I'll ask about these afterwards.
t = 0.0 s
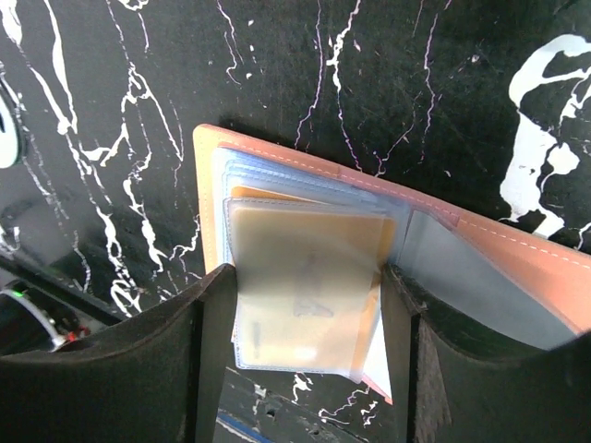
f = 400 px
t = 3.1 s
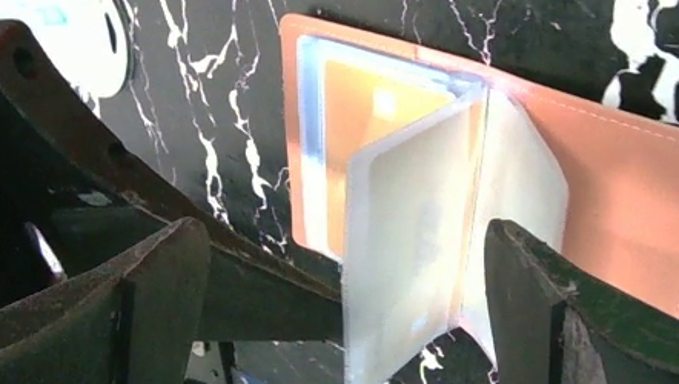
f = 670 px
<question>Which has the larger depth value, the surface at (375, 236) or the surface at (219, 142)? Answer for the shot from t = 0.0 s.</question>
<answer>surface at (219, 142)</answer>
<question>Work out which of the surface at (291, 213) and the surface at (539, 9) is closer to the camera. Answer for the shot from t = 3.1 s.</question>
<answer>surface at (539, 9)</answer>
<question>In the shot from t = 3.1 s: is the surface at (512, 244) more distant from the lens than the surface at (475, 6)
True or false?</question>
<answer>False.</answer>
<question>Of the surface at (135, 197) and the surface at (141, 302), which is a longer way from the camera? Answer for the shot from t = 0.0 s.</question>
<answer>surface at (141, 302)</answer>
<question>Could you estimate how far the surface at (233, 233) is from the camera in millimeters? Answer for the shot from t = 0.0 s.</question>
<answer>134</answer>
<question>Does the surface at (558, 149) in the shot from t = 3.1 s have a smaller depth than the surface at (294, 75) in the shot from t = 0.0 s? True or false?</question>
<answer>False.</answer>
